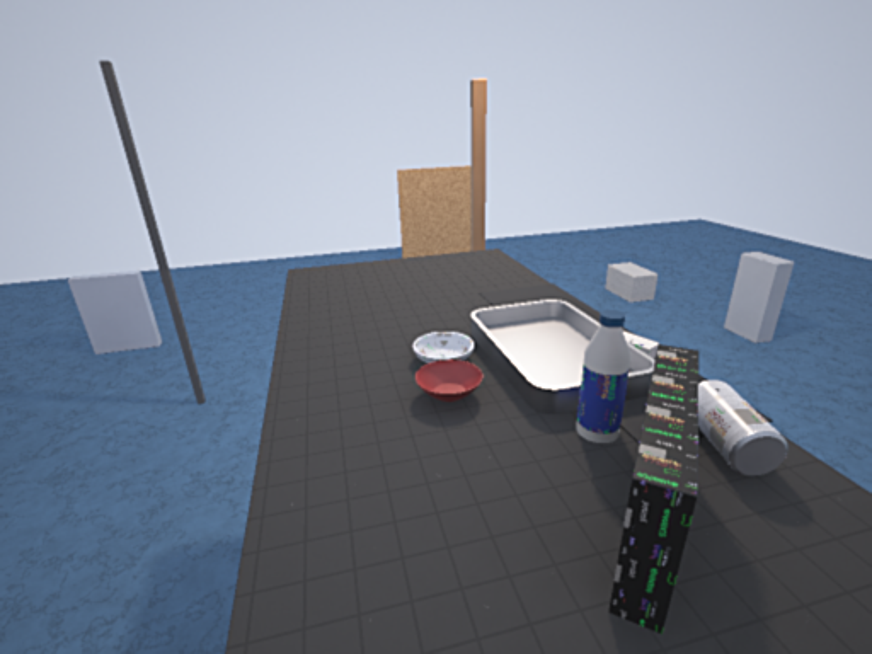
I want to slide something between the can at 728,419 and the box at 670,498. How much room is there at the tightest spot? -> around 1.6 inches
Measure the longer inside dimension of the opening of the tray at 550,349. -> around 12.5 inches
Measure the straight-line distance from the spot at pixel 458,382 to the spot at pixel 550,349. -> around 8.1 inches
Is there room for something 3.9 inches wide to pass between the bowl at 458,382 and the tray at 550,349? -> no
